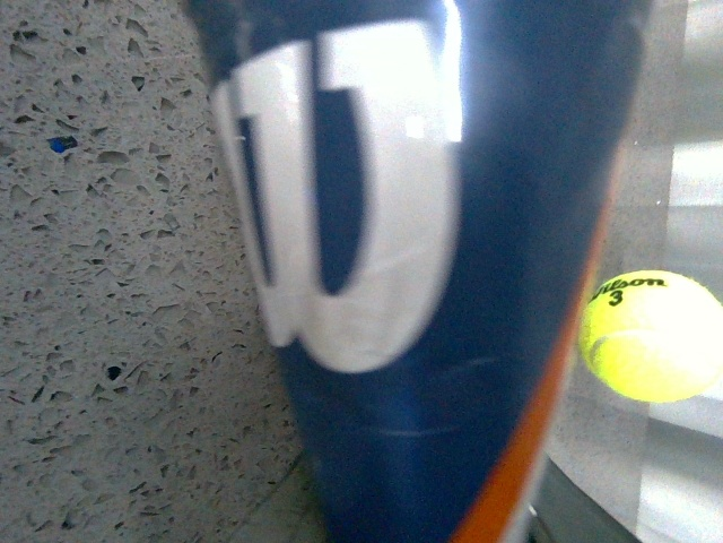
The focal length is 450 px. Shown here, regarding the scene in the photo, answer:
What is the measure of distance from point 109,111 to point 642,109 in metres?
0.33

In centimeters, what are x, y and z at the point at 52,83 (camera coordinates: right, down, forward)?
(-5.3, -3.3, 7.6)

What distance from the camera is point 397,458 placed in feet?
0.22

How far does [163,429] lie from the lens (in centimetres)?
9.4

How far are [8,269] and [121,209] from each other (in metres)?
0.02

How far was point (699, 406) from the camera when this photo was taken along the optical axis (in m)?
0.38

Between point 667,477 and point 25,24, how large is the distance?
1.758 feet

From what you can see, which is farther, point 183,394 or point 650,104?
point 650,104

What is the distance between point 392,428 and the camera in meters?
0.07

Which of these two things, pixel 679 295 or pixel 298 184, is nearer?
pixel 298 184

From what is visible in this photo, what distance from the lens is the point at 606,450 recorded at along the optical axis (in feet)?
1.01

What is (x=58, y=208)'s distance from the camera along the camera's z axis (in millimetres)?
78

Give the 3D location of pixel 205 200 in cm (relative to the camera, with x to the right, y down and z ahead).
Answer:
(-3.4, -1.6, 9.7)

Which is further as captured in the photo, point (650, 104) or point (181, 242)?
point (650, 104)

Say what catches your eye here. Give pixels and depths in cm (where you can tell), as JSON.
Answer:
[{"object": "navy-labelled clear plastic tennis can", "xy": [452, 375]}, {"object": "fuzzy yellow tennis ball", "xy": [652, 335], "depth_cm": 21.1}]

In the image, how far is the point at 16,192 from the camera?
0.07 meters

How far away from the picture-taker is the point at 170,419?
0.311ft

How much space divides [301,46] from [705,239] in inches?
16.35
